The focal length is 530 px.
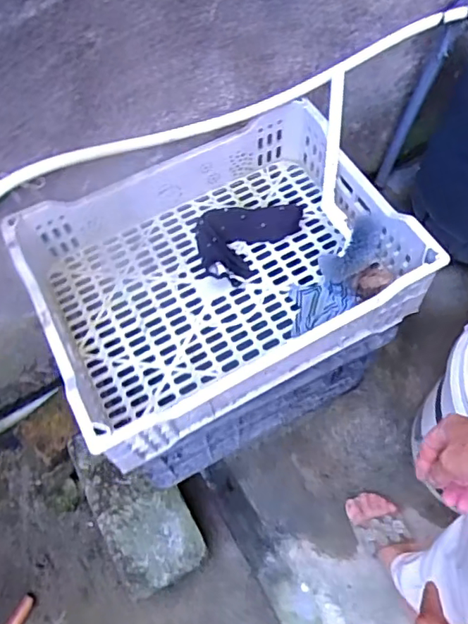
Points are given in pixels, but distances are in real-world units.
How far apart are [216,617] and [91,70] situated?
106.8 cm

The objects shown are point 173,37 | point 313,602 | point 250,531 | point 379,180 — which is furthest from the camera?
point 379,180

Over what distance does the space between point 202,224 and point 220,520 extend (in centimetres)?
65.7

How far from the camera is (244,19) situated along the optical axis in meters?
0.74

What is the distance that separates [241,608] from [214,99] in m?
1.01

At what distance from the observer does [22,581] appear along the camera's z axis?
1.15 meters

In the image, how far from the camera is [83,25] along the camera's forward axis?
24.40 inches

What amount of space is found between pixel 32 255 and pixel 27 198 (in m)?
0.12

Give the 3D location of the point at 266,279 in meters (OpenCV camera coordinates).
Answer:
(0.053, -0.054, 0.873)

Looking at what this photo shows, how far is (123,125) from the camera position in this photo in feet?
2.55

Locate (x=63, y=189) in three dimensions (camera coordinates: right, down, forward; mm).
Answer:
(-267, -192, 819)

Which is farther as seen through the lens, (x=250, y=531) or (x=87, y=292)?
(x=250, y=531)

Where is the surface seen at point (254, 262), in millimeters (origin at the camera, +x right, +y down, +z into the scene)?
(35, -83, 891)

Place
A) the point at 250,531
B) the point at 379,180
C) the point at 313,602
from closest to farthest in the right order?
the point at 313,602 → the point at 250,531 → the point at 379,180

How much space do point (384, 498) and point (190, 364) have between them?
49.6 cm

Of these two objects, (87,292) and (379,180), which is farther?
(379,180)

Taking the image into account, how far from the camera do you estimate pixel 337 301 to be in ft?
2.74

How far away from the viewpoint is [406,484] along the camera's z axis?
1.05 meters

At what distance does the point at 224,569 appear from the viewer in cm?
114.5

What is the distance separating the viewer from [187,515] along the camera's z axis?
1.05 m

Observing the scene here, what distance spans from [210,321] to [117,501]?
0.46m

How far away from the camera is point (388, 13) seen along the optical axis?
88.7cm

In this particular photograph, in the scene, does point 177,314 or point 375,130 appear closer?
point 177,314
